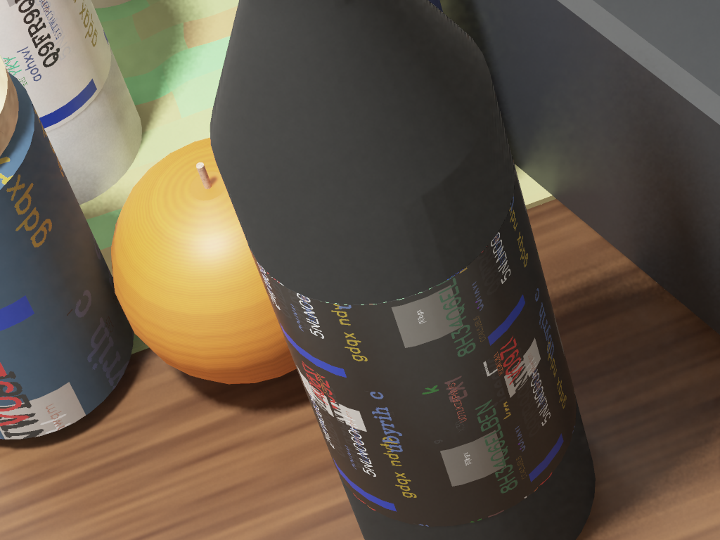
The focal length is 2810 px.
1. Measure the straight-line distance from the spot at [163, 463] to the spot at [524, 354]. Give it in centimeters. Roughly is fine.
approximately 17cm
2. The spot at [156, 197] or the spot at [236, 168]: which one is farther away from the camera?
the spot at [156, 197]
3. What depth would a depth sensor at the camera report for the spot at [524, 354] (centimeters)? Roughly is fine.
approximately 79cm
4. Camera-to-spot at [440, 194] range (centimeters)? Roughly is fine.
approximately 72cm
